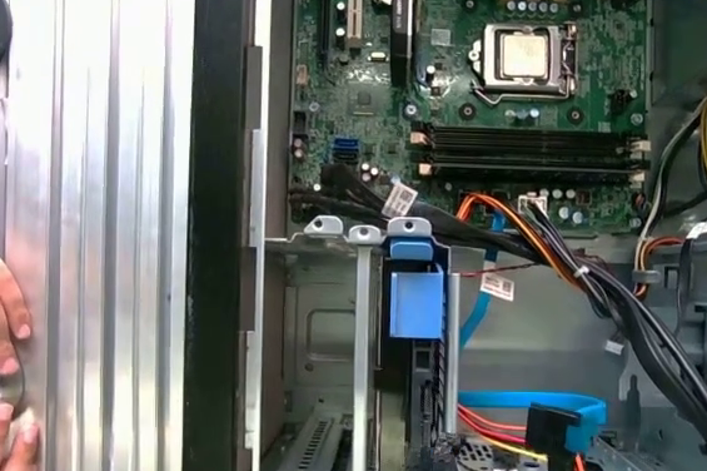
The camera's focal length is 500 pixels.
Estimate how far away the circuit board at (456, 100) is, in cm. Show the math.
Physical span ≈ 24.2 cm
Opposite edges: (294, 100), (645, 100)
Span in the image = 645 − 294 = 351 px
Distance from the camera = focal length × physical span ÷ span in the image = 500 × 24.2 ÷ 351 = 34.5 cm
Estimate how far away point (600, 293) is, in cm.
28.1
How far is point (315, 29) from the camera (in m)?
0.337
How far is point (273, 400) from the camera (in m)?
0.304
